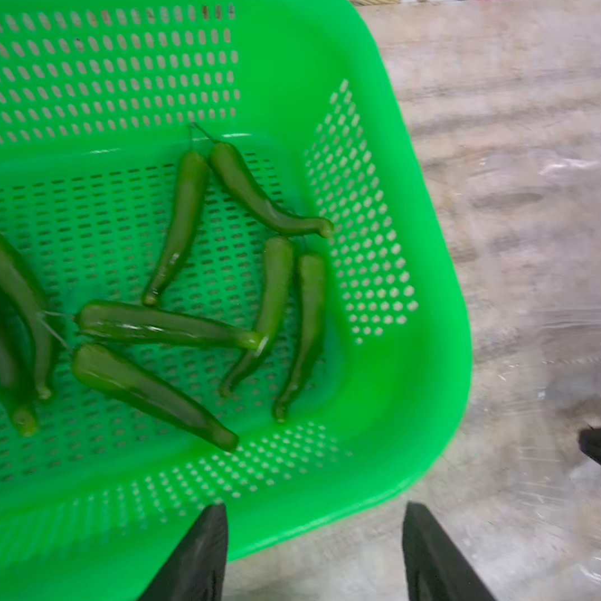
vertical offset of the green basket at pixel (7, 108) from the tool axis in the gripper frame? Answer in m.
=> 0.090 m up
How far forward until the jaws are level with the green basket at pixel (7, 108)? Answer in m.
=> Around 0.182 m
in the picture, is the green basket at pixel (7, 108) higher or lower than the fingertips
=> Higher
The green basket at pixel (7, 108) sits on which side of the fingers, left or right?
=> Left
